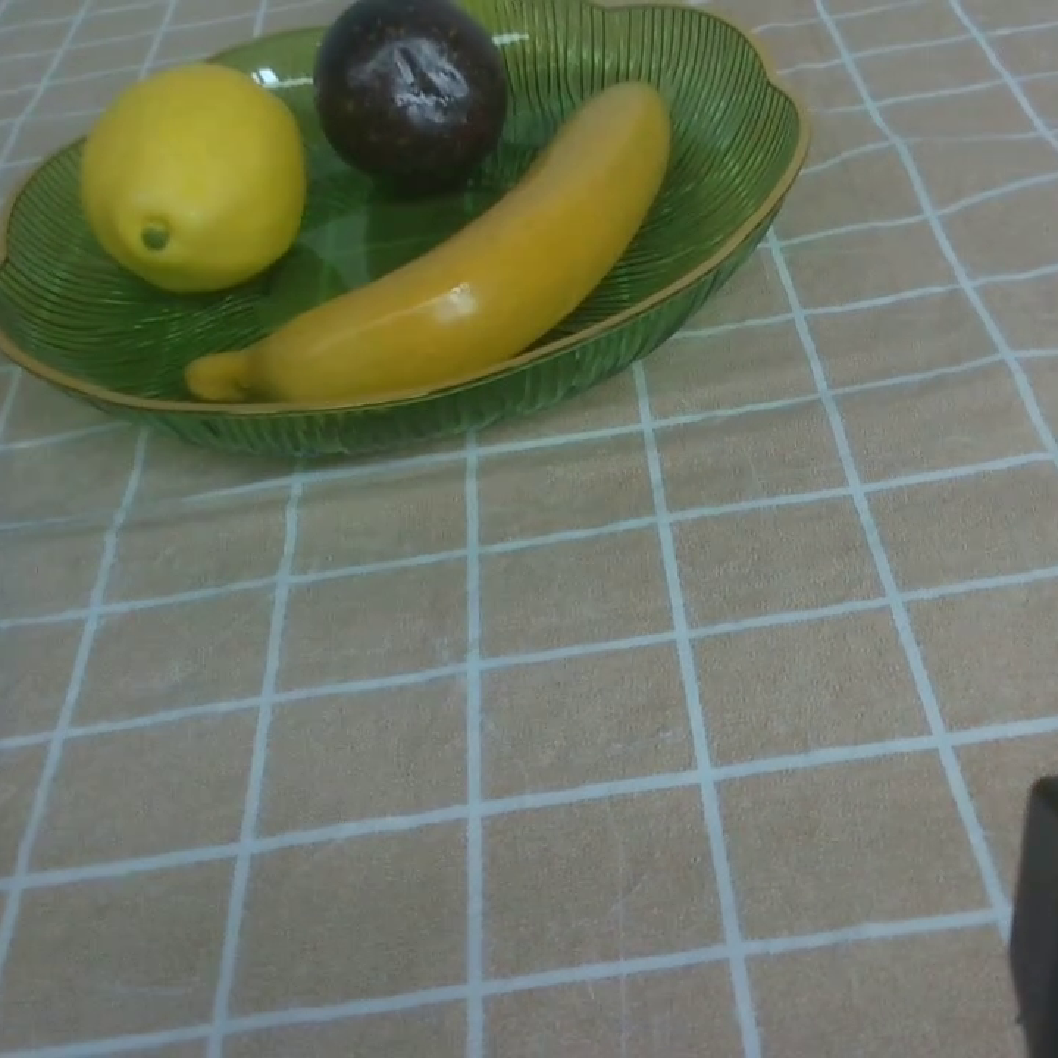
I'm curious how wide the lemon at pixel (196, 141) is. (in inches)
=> 2.6
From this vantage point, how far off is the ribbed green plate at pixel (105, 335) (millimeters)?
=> 409
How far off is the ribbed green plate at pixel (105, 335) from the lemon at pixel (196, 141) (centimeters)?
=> 6.6
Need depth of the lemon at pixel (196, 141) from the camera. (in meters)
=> 0.389
